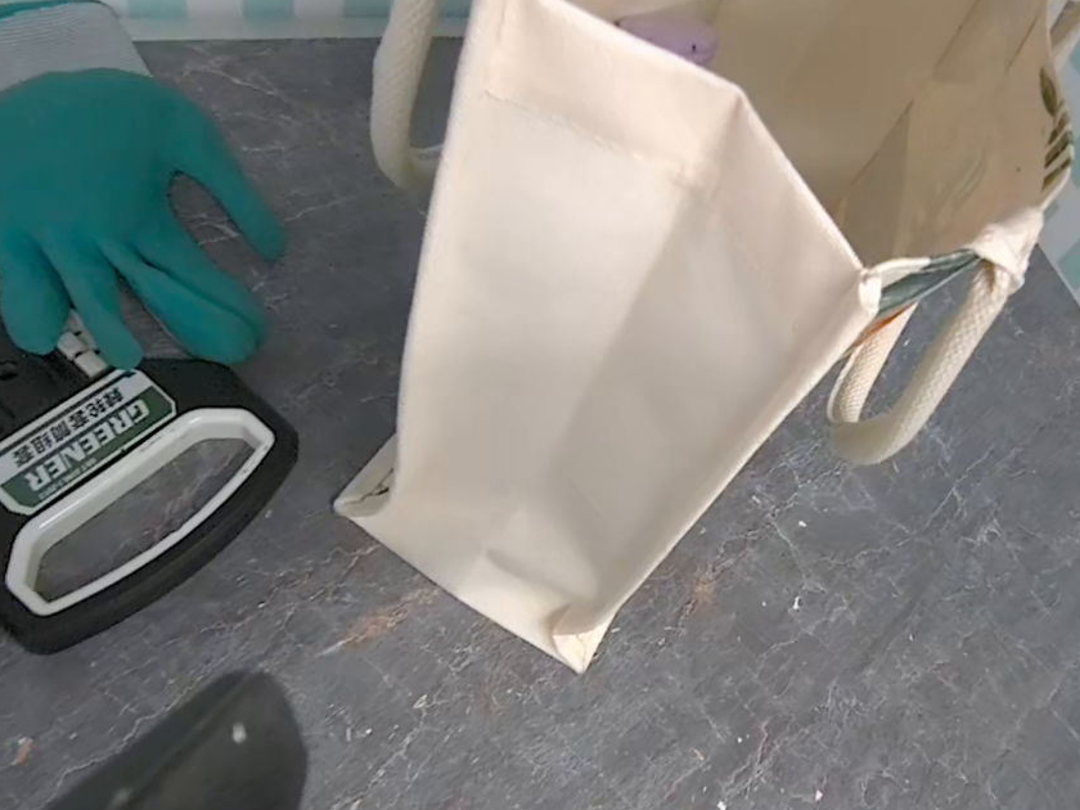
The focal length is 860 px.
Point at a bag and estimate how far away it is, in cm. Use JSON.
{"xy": [684, 232], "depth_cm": 21.5}
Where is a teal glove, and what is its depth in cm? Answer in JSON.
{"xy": [84, 145], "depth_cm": 37.5}
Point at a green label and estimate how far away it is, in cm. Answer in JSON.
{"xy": [93, 430], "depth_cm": 33.6}
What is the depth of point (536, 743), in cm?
38.4
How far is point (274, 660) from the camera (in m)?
0.346
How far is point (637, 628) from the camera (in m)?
0.420
